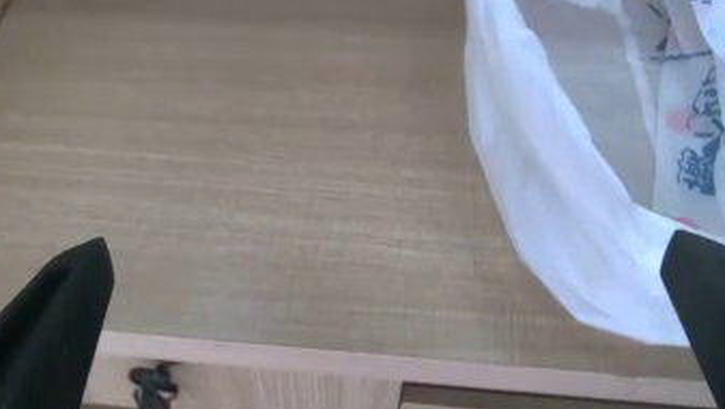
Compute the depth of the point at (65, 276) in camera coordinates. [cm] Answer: About 11.2cm.
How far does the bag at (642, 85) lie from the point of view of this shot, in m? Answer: About 0.517m.
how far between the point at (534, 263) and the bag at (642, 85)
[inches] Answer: About 8.0in.
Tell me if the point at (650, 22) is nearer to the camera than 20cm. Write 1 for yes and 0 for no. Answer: 0
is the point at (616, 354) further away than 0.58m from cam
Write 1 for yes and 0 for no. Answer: 0
